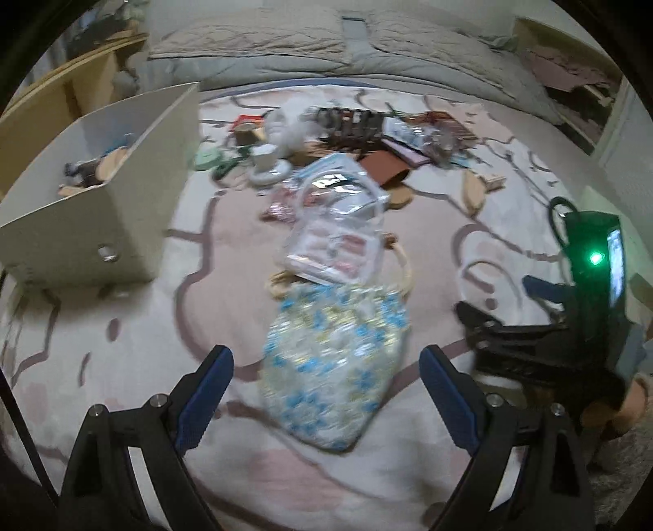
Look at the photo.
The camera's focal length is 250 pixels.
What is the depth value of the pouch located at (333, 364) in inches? Maybe 5.7 in.
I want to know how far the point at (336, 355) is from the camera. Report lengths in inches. Its depth is about 5.8 in.
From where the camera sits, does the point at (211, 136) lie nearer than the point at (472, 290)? No
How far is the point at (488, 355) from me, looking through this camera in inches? Roughly 4.9 in.
